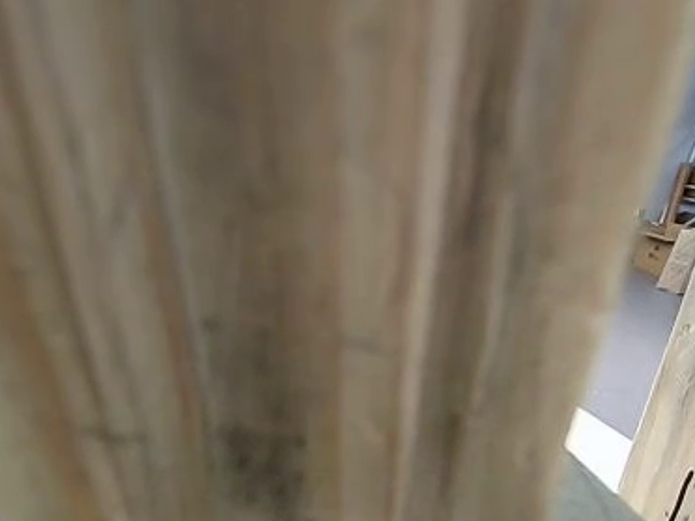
Figure out the depth difference between the spot at pixel (660, 492) and the closer spot at pixel (6, 43)
Measure in m. Round it. Use a full sentence.
The depth of the spot at pixel (660, 492) exceeds that of the spot at pixel (6, 43) by 0.18 m.
What depth does the camera see the spot at pixel (75, 30) at? Measure in m. Round it. Use a full sentence.
The depth of the spot at pixel (75, 30) is 0.05 m.
Based on this photo, what's the distance between the spot at pixel (6, 43) and the spot at pixel (660, 492)? Measure in m. Round it. Use a full sentence.
The distance separating the spot at pixel (6, 43) and the spot at pixel (660, 492) is roughly 0.26 m.
How far does the camera sit from the spot at pixel (609, 157)? Measure in m. Round it. Use a full sentence.
The estimated depth of the spot at pixel (609, 157) from the camera is 0.06 m.
Quick one: depth of the spot at pixel (107, 154)? Measure in m. Round it. Use a full sentence.
The range from the camera to the spot at pixel (107, 154) is 0.05 m.
